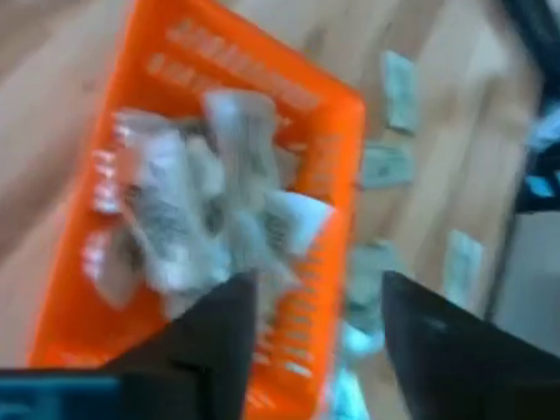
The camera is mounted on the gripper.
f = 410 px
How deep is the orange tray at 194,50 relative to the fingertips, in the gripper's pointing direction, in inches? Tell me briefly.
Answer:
3.6 inches ahead.
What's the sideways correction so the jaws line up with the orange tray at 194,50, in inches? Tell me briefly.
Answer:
2.0 inches left, more or less.
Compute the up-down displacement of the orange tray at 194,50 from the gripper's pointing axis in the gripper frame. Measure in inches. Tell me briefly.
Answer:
Target offset 2.6 inches up.
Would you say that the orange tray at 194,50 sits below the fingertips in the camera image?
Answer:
No.
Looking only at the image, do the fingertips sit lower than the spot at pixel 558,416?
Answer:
No.
